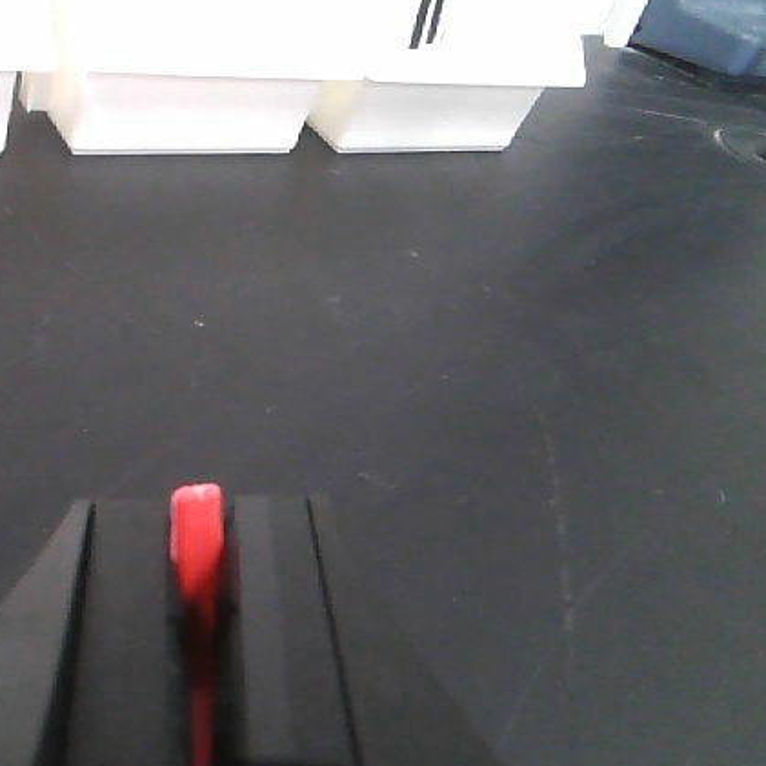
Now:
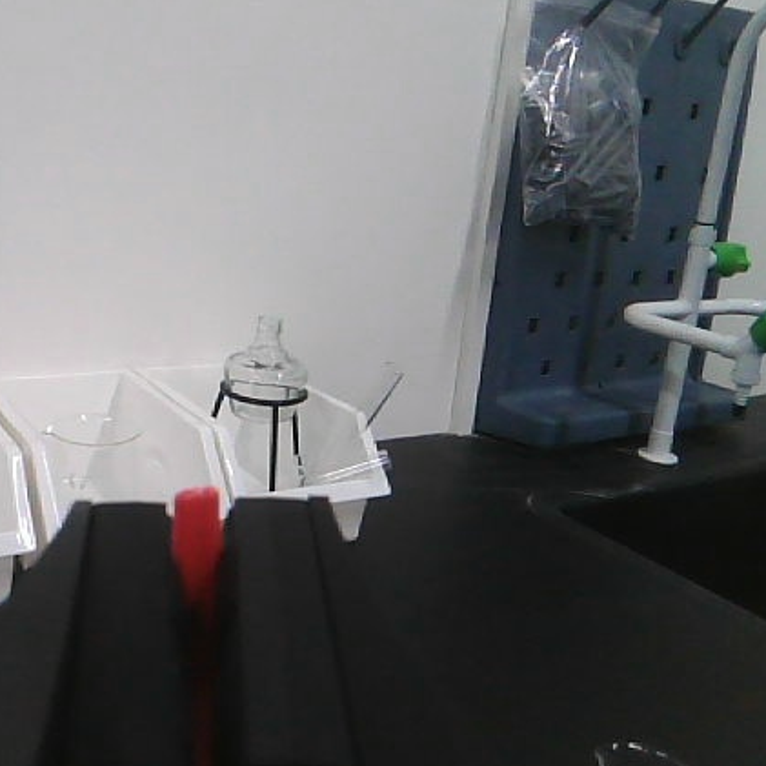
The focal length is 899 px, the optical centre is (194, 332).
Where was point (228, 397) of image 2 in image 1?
out of view
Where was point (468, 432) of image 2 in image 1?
[621, 42]
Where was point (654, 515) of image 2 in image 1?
out of view
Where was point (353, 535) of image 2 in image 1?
[505, 141]
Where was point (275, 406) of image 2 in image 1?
out of view
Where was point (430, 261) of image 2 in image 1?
out of view
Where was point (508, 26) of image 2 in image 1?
out of view
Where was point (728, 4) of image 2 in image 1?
out of view
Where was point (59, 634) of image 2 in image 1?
on the gripper
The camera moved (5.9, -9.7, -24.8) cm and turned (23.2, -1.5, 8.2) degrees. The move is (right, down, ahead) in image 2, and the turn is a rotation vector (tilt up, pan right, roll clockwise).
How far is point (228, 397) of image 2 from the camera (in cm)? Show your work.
In image 1: out of view, so can't triangulate
Depth by eye ≈ 81.2 cm
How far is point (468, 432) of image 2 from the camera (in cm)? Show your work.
In image 1: (621, 42)
Lens distortion: small
Without the rotation = (621, 42) rotated by (-23.2, 1.5, -8.2) degrees = (607, 357)
Parallax in x = 607 − 468 = 139 px
Pixels from centre = 607 − 194 = 413 px
Depth = (focal length × move right − pixels from centre × move ahead) / parallax = (899 × 5.9 − 413 × (-24.8)) / 139 = (5304.1 − (-10242.4)) / 139 = 15546.5 / 139 = 111.8 cm
